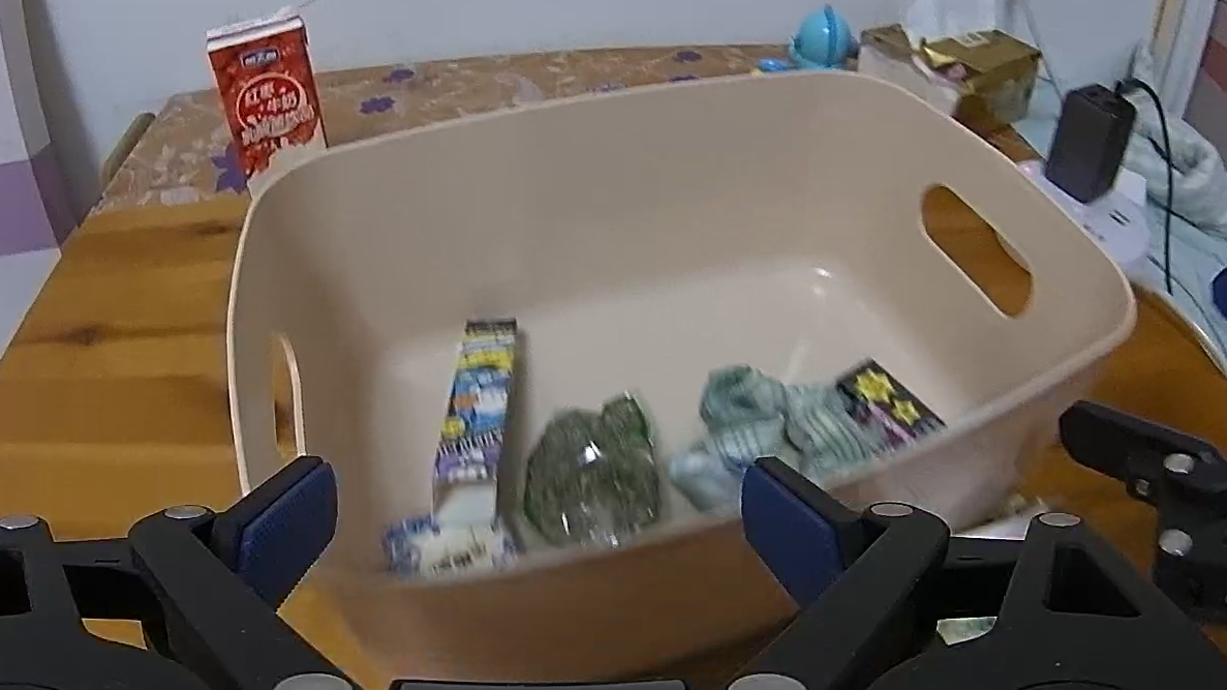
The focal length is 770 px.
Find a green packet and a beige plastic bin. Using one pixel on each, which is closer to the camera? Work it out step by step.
Green packet: pixel (595, 477), depth ~ 28.3 cm
Beige plastic bin: pixel (647, 187), depth ~ 35.9 cm
Compare the depths: 28.3 < 35.9
Closer to the camera: green packet
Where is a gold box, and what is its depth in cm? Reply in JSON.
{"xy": [988, 73], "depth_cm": 48.4}
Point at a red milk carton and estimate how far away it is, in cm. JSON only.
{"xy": [267, 94], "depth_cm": 41.5}
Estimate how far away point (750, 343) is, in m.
0.37
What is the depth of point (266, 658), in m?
0.07
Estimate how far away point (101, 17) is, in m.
0.60
